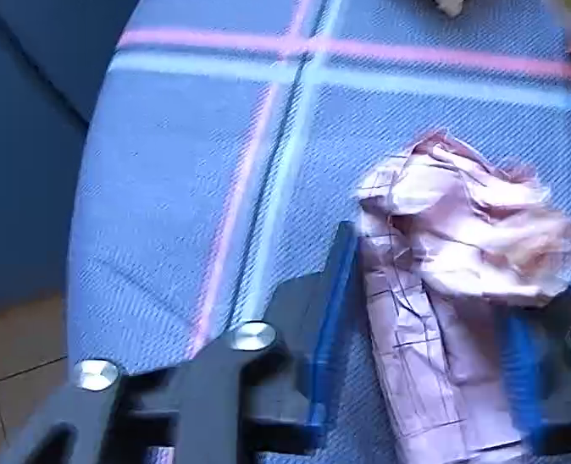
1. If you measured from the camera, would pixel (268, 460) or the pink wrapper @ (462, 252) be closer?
the pink wrapper @ (462, 252)
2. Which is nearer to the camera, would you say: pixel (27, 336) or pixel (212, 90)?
pixel (212, 90)
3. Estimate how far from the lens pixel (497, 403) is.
0.105 meters
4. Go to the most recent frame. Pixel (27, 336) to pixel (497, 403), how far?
0.897 meters
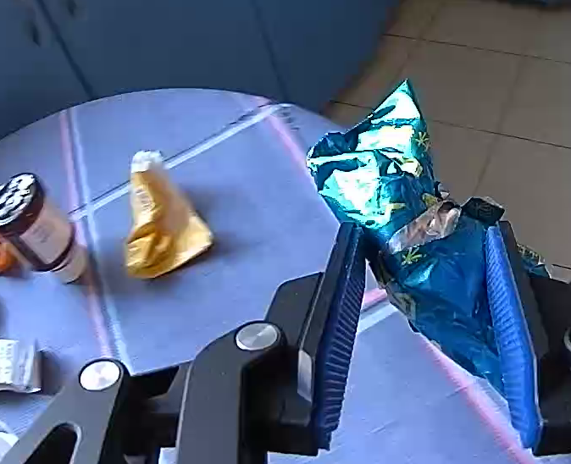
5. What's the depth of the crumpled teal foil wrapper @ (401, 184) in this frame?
0.118 meters
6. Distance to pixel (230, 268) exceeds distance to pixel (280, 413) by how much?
0.224 meters
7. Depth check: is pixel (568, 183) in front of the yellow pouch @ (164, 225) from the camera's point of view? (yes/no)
no
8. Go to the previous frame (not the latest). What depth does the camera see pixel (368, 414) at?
0.117 meters
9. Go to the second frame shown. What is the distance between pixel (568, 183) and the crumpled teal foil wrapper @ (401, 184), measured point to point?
0.977 meters
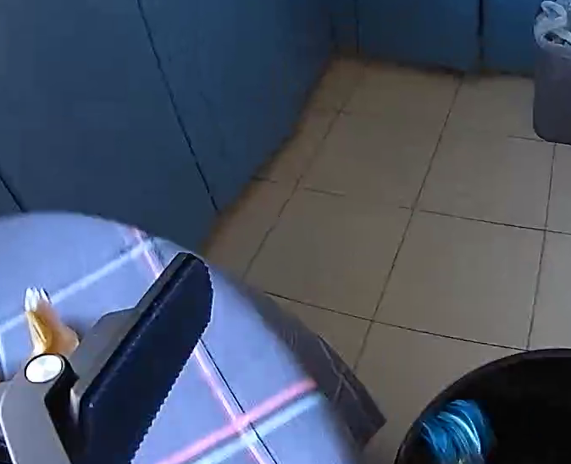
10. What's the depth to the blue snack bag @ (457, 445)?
0.360 meters
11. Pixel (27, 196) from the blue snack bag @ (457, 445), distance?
0.647 meters
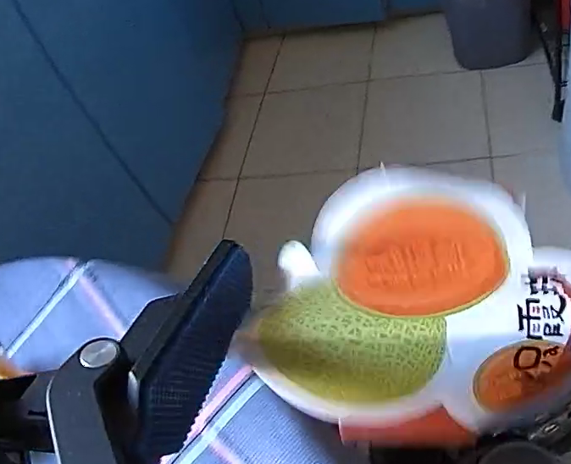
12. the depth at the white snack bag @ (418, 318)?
0.100 meters
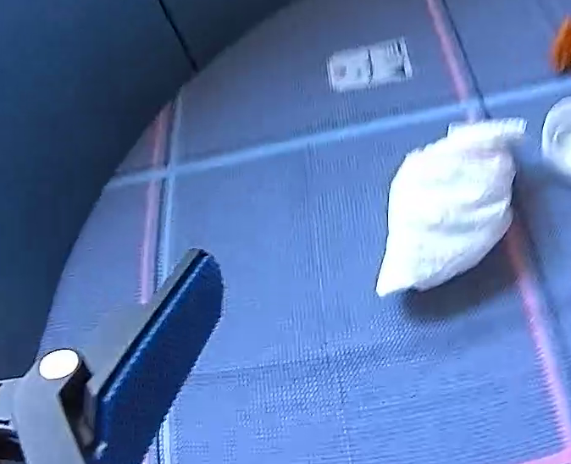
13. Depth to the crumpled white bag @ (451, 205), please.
0.180 meters
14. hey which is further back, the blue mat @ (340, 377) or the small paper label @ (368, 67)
the small paper label
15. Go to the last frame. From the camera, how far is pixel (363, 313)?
0.199 meters
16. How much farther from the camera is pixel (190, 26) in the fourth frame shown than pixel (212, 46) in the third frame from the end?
0.211 meters
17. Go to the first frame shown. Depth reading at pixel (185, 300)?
0.138 meters
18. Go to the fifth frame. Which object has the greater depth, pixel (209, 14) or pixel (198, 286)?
pixel (209, 14)
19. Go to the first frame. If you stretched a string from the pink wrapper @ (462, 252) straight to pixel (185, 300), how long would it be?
0.074 meters
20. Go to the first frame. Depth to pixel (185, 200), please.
0.147 meters
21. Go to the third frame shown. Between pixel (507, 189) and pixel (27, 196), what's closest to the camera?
pixel (27, 196)
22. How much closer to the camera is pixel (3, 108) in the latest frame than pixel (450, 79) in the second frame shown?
0.898 meters
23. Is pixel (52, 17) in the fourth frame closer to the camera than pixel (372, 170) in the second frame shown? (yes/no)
no
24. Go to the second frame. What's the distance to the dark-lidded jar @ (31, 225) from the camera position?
0.279 meters
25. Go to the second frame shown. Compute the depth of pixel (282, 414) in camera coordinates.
0.074 meters
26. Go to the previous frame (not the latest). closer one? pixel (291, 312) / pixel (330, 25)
pixel (291, 312)
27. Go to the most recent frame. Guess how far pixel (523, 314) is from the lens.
0.178 meters
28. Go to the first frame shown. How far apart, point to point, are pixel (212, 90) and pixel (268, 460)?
0.107 meters
